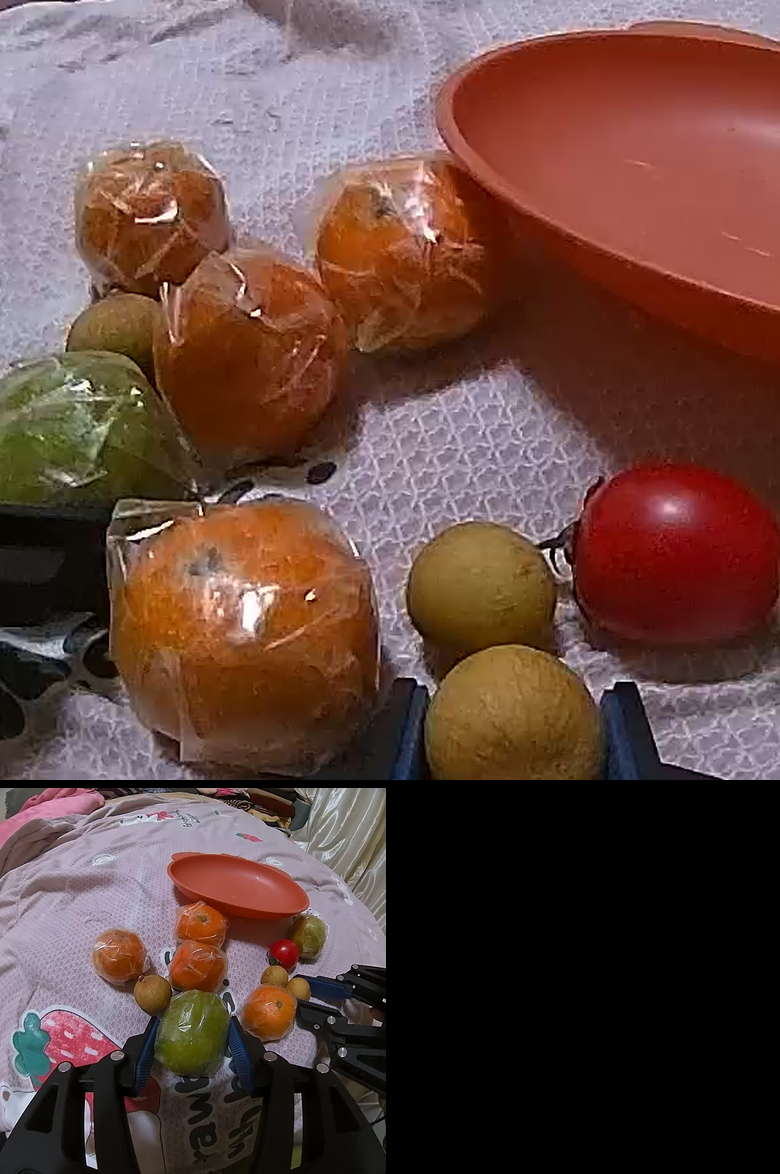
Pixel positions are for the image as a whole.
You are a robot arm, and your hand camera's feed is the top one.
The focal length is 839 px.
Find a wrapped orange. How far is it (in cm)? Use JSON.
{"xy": [245, 628], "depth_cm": 10.5}
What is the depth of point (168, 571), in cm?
11.0
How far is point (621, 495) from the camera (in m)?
0.13
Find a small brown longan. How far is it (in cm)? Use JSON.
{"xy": [515, 739], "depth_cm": 10.3}
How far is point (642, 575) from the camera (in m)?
0.12
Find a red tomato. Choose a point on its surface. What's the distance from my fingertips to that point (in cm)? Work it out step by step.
Where the fingertips would meet: at (520, 734), depth ~ 12.9 cm
Red tomato: at (678, 550), depth ~ 12.1 cm
Ahead = object depth - fingertip depth = 12.1 - 12.9 = -0.8 cm
Right of the fingertips ~ 2.3 cm
Down from the fingertips ~ -3.0 cm
Straight-line distance = sqrt(ahead**2 + right**2 + down**2) = sqrt((-0.8)**2 + 2.3**2 + (-3.0)**2) = 3.9 cm
